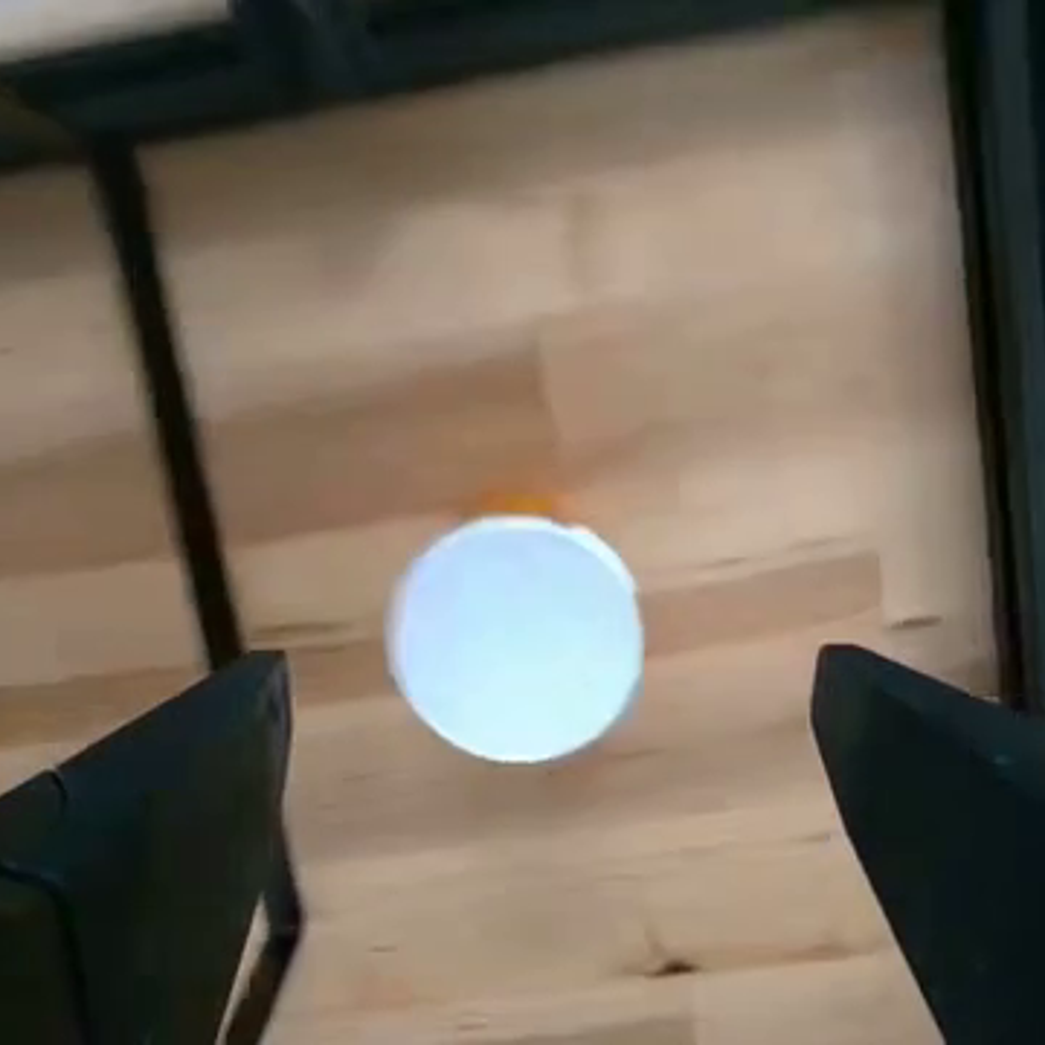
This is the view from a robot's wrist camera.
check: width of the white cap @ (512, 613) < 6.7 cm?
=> Yes.
